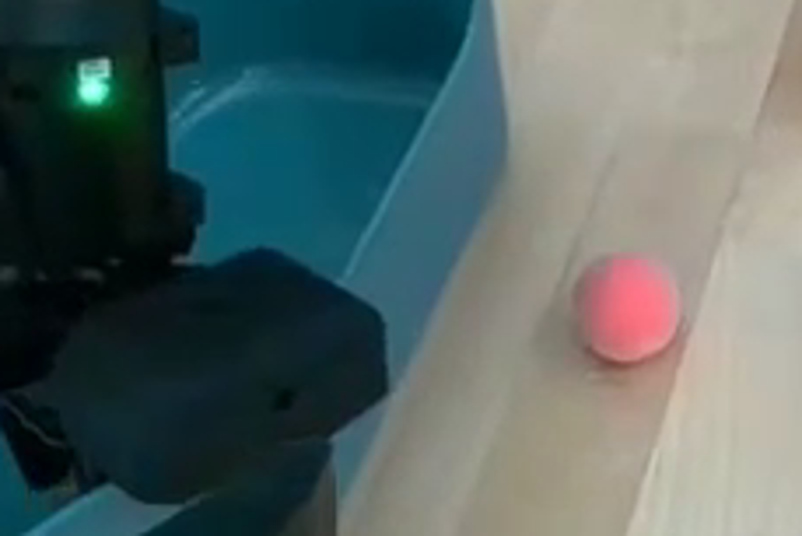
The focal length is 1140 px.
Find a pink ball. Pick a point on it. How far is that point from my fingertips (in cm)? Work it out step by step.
Where the fingertips would meet: pixel (595, 504), depth: about 11.0 cm
Pink ball: pixel (625, 292), depth: about 34.1 cm
Ahead = object depth - fingertip depth = 34.1 - 11.0 = 23.1 cm
Right of the fingertips: about 3.0 cm
Down from the fingertips: about -2.3 cm
Total distance = sqrt(ahead^2 + right^2 + down^2) = sqrt(23.1^2 + 3.0^2 + (-2.3)^2) = 23.4 cm
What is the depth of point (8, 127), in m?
0.23
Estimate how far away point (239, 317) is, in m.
0.23
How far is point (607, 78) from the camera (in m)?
0.43
